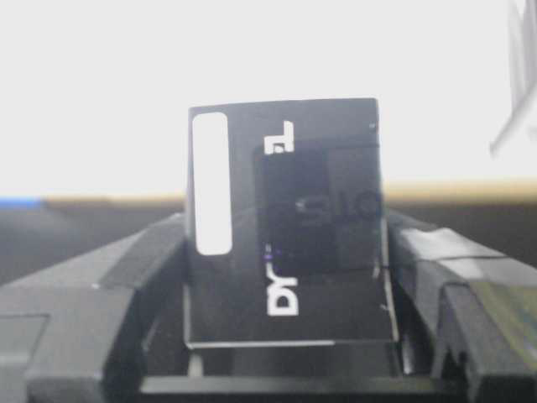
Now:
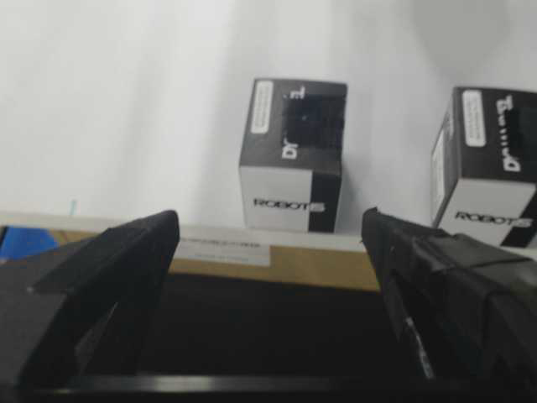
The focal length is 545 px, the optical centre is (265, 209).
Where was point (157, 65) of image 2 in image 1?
out of view
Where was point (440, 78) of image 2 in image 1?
out of view
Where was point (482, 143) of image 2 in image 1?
out of view
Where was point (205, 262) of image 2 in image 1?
hidden
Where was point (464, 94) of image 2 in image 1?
out of view
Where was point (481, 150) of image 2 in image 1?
out of view
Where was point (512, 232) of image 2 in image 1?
out of view
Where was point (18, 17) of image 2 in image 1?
out of view
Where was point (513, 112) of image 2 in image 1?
out of view
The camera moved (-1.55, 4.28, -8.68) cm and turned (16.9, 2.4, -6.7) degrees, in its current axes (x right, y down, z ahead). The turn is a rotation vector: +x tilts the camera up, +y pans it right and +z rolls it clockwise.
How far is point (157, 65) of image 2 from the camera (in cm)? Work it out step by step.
Match in image 1: out of view, so can't triangulate
Depth ≈ 36.2 cm
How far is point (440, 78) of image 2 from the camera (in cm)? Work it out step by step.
Match in image 1: out of view, so can't triangulate
Depth ≈ 34.8 cm
